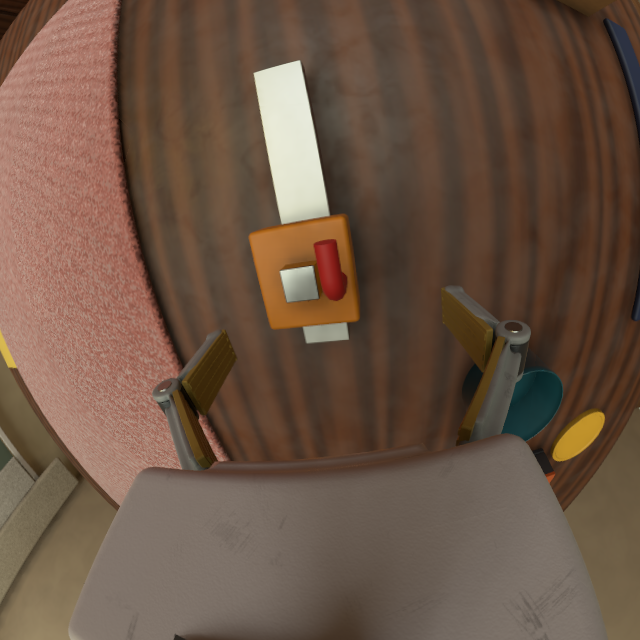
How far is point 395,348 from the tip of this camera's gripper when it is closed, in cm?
9.3

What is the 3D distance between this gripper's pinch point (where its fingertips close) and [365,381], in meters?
0.109

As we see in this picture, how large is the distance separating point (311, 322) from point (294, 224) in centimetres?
6.2

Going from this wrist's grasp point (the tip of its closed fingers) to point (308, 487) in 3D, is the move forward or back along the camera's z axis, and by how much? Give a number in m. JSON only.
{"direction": "back", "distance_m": 0.126}

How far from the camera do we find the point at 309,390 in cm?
27.3

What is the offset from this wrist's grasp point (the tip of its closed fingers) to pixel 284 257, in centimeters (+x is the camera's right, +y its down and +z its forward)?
(-2.9, -4.1, -1.2)

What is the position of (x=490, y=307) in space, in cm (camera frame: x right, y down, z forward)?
(15.0, -1.1, 21.1)

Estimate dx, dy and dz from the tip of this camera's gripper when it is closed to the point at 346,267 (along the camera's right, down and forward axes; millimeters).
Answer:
(7, -34, -14)

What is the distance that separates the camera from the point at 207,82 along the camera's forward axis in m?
0.160

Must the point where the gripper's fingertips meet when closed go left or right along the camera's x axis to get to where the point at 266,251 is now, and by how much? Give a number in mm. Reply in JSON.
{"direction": "left", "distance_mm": 40}

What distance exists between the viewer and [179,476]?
0.171 ft

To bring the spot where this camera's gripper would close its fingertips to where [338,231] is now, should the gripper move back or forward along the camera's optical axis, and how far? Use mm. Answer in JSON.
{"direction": "back", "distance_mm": 22}

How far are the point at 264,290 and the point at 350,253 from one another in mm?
58

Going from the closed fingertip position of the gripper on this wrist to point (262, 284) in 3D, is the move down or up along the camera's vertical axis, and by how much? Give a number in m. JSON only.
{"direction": "up", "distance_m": 0.026}

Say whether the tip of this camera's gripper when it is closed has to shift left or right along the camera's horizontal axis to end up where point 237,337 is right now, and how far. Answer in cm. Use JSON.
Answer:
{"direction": "left", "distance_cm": 8.8}

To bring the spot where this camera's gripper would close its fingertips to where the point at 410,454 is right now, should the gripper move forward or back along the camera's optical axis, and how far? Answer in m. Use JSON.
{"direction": "back", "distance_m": 0.120}

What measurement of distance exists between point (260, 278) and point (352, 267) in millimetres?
57

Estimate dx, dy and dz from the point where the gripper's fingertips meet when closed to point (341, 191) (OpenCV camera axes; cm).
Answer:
(0.8, -10.0, 2.0)

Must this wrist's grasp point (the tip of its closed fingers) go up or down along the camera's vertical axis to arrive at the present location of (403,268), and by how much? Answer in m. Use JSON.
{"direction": "up", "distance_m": 0.045}

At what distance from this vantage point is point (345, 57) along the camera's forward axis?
14.3 centimetres
